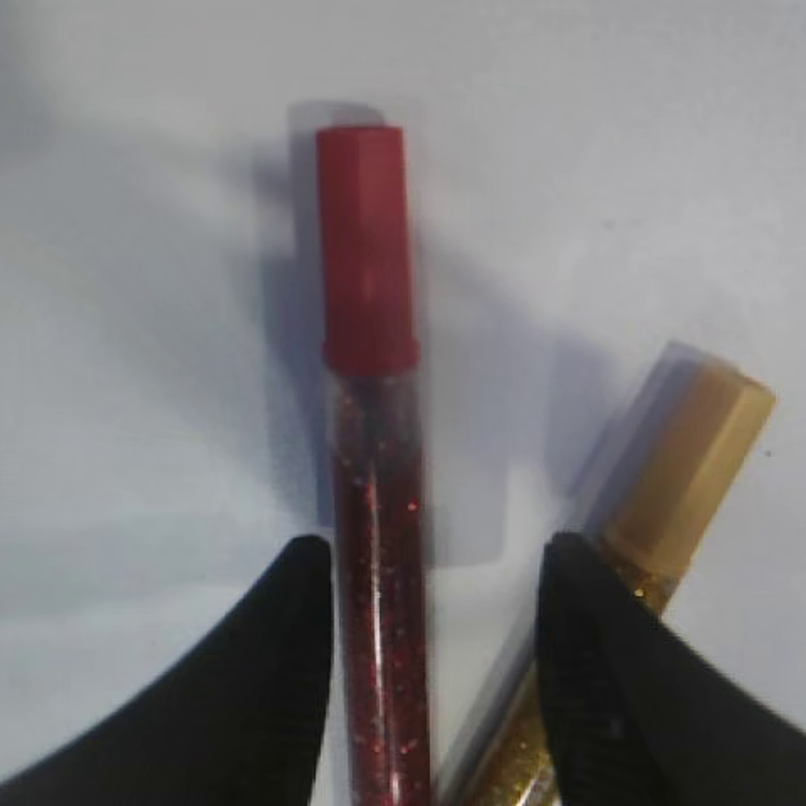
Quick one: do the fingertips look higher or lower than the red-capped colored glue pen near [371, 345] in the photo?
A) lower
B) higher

A) lower

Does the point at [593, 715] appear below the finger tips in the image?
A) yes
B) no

A) yes

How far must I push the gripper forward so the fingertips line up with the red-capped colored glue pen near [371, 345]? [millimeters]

8 millimeters

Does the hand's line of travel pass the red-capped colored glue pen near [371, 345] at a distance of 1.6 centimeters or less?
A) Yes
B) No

B) No

